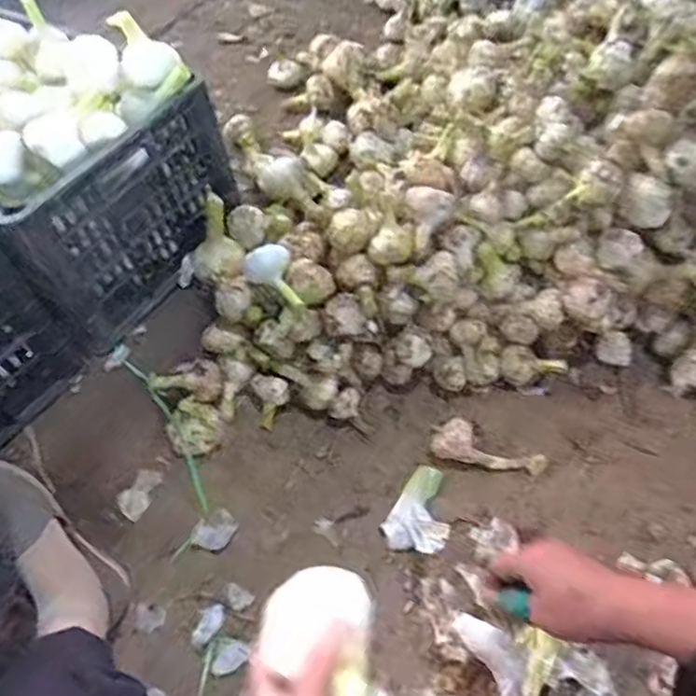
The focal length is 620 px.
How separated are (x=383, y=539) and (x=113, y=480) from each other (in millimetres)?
351

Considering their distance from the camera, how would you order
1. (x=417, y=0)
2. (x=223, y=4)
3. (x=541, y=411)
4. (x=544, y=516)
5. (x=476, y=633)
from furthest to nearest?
(x=223, y=4) > (x=417, y=0) > (x=541, y=411) > (x=544, y=516) > (x=476, y=633)

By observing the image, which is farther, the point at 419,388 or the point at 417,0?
the point at 417,0

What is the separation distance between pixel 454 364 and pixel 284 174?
1.185 feet

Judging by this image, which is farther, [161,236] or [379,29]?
[379,29]

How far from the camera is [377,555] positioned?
73.1 cm

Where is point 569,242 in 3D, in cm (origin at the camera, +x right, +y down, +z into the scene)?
(27.5, -13.1, 76.3)

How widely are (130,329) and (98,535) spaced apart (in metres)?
0.259

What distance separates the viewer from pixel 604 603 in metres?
0.425

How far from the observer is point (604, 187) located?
73.0 cm

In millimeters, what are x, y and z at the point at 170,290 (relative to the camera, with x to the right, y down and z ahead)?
(-242, -78, 839)

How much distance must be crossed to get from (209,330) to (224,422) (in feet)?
0.412

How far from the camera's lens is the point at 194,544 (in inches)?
29.67

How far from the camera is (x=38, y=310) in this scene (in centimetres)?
68.0

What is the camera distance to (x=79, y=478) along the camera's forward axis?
758 millimetres

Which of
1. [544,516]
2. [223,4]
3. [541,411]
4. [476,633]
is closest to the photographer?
[476,633]

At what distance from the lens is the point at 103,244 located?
2.368 ft

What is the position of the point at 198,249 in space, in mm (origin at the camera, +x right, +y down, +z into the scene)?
(-200, -132, 822)

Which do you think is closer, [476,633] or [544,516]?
[476,633]

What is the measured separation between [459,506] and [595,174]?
0.434 meters

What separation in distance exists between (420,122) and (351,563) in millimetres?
648

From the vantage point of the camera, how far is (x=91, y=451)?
771mm

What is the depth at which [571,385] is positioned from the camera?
0.845 meters
